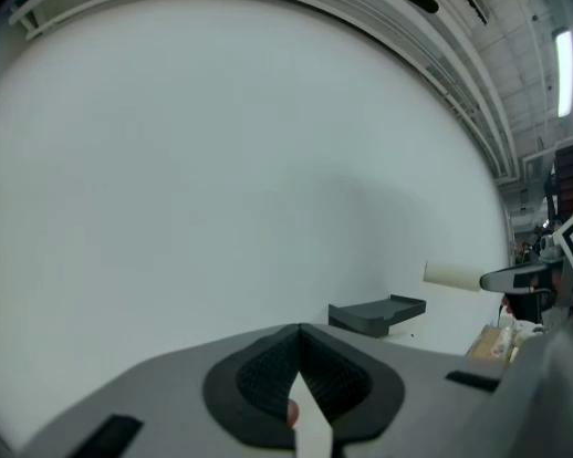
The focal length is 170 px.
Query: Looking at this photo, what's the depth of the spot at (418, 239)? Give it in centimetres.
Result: Approximately 39.0 cm.
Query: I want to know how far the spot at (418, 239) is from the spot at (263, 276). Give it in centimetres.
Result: Around 43.4 cm, point to point.
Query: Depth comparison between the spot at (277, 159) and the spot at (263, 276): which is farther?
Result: The more distant is the spot at (277, 159).
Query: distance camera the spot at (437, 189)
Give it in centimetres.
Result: I'd say 49.0 cm.
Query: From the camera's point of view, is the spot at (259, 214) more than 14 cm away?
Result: Yes
